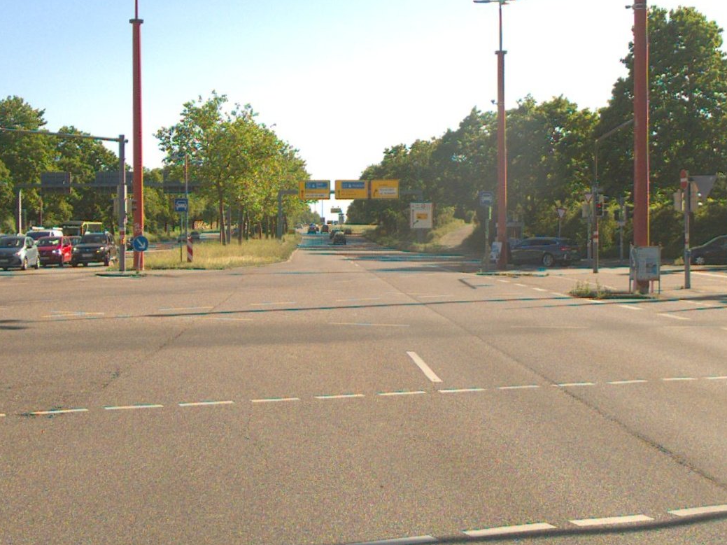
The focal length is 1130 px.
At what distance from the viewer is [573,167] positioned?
2918 inches

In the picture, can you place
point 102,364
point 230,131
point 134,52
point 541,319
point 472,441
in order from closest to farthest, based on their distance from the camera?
point 472,441 < point 102,364 < point 541,319 < point 134,52 < point 230,131

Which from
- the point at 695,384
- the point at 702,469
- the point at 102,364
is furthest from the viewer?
the point at 102,364

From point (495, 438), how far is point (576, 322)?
11934 mm

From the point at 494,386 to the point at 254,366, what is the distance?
2976 millimetres

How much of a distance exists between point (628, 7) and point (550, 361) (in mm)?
20116

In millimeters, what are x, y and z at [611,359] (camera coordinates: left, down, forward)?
(-3193, 1065, 14791)

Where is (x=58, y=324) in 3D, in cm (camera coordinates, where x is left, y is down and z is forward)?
(527, 86, 1934)

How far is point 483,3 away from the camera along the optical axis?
5573 cm

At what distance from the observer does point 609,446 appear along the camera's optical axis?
8.72 metres

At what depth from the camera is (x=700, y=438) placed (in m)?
9.22

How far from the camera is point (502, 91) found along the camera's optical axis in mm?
55229

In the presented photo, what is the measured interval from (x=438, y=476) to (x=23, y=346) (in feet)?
31.7

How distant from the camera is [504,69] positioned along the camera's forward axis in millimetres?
55147

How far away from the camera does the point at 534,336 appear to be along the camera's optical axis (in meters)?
17.8

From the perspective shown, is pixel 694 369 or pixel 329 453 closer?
pixel 329 453

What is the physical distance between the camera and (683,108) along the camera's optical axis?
62.2 metres

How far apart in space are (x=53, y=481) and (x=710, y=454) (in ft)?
15.4

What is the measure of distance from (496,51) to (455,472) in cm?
4904

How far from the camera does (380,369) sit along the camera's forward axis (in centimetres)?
1335

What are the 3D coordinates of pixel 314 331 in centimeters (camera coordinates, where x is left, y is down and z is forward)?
(81, 91, 1856)

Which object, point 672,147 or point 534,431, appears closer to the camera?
point 534,431

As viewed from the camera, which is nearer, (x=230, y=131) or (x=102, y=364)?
(x=102, y=364)
